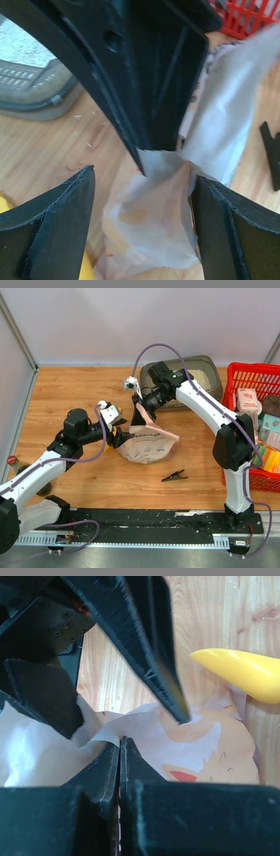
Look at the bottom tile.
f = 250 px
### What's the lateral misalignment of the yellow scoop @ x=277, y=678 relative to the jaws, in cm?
15.6 cm right.

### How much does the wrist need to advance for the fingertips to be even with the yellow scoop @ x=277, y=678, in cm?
Approx. 9.7 cm.

